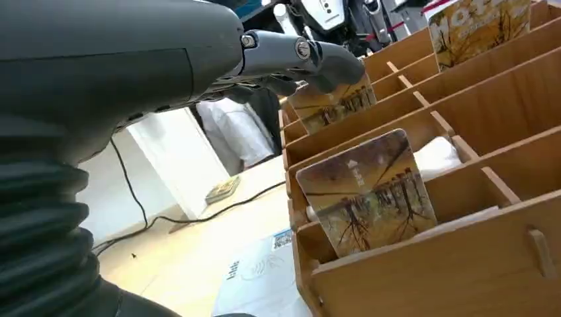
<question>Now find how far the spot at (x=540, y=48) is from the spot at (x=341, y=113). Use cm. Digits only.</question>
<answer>11.8</answer>
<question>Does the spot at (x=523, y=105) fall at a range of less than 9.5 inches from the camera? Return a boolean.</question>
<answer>true</answer>
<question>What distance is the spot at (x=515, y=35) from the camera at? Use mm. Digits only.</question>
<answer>163</answer>
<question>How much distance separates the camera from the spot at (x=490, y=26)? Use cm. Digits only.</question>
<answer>15.8</answer>
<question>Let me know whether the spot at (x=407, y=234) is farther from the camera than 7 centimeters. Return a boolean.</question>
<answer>true</answer>
